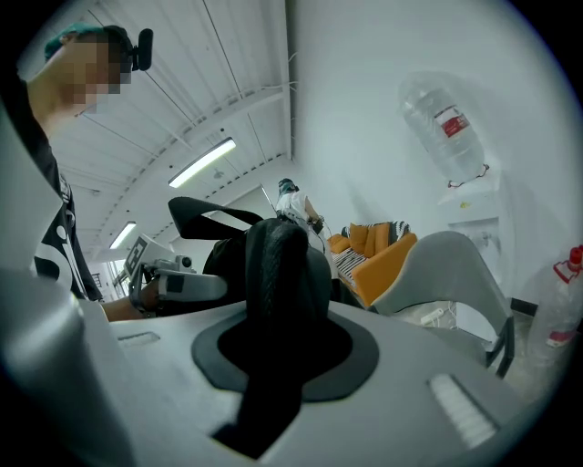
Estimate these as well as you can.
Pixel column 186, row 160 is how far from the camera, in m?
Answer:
roughly 1.802 meters
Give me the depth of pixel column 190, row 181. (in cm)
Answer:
roughly 232.2 centimeters
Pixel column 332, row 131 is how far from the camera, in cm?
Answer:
roughly 135.3 centimeters
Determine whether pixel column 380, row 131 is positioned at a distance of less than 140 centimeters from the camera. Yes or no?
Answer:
yes
